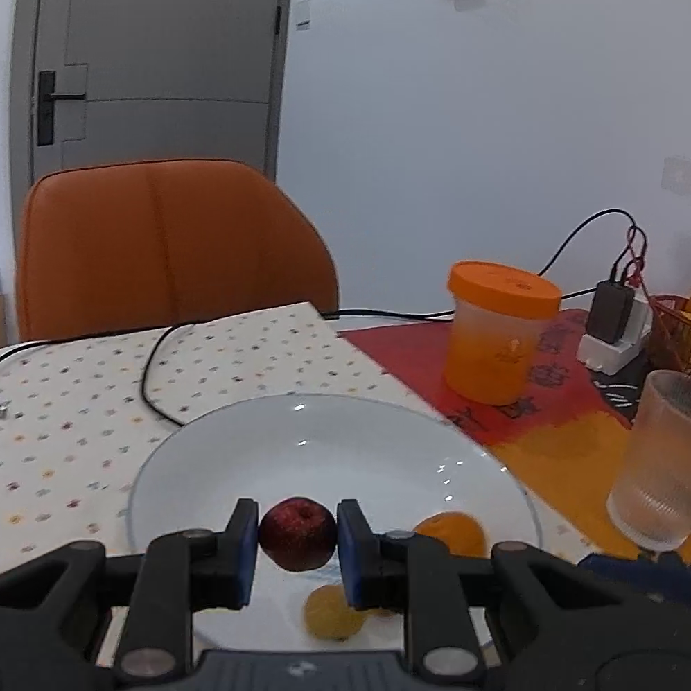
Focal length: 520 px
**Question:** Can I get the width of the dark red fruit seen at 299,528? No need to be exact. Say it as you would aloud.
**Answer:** two centimetres

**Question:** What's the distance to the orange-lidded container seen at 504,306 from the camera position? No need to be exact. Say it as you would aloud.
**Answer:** thirty-nine centimetres

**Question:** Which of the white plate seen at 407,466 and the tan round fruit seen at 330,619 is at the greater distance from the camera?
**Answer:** the white plate

